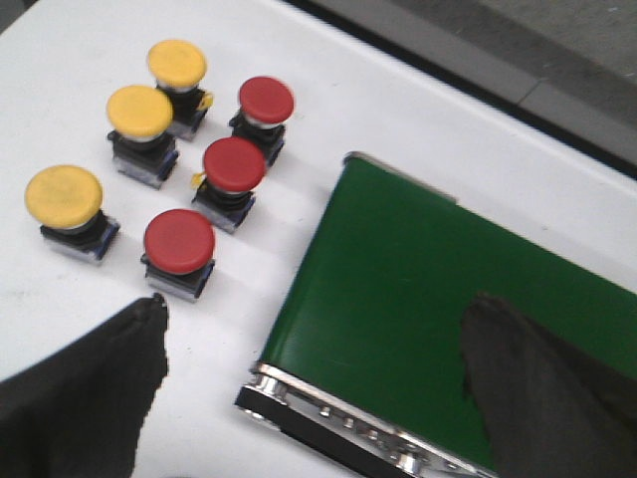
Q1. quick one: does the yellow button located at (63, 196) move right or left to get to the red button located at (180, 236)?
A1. right

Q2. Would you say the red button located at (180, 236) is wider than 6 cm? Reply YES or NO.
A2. NO

